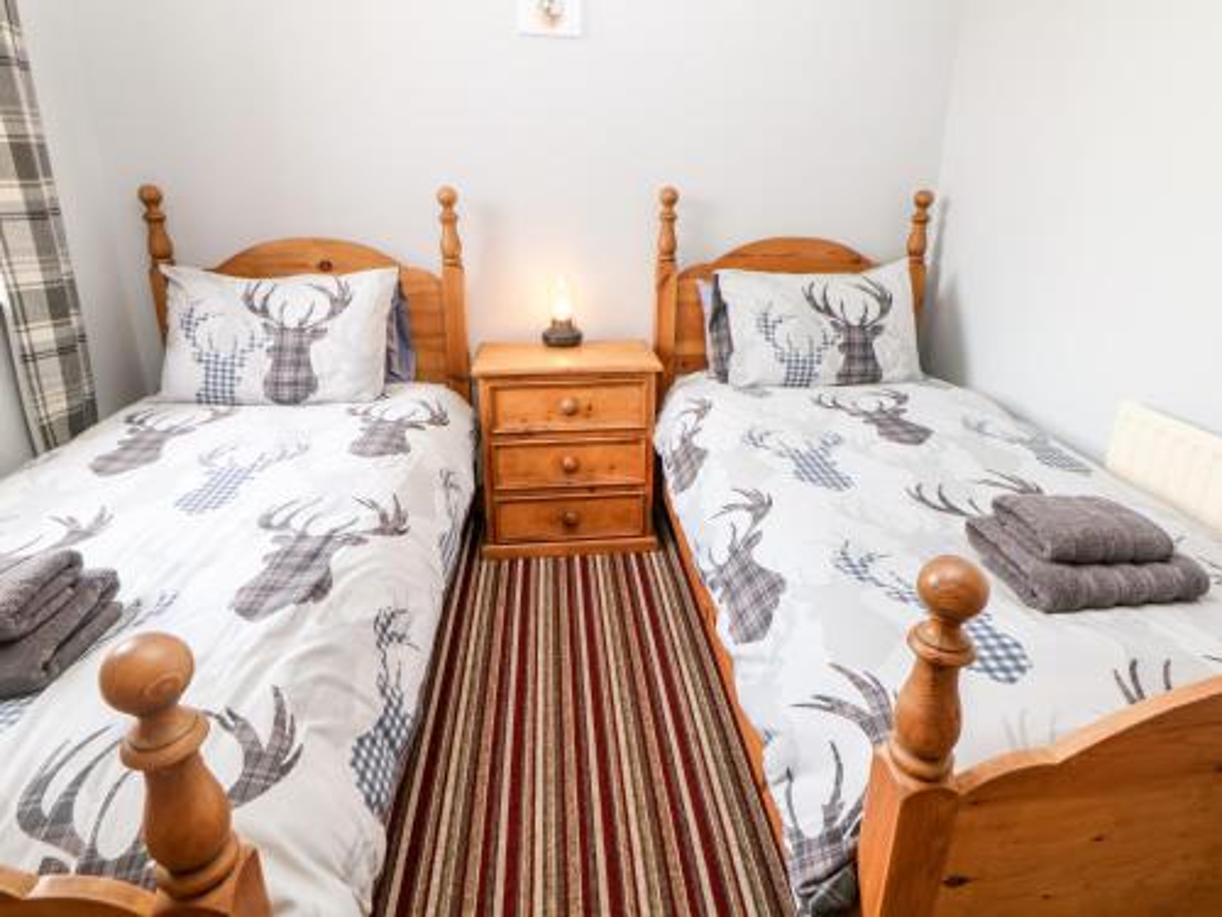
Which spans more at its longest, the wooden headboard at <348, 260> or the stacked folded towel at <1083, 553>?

the wooden headboard

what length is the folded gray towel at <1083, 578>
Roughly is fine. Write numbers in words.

thirty-seven centimetres

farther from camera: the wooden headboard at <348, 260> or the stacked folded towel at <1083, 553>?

the wooden headboard

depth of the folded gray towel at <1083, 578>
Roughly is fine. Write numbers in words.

one hundred thirty-two centimetres

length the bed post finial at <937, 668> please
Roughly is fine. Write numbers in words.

twenty-three centimetres

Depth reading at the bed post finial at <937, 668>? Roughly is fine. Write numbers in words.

eighty-eight centimetres

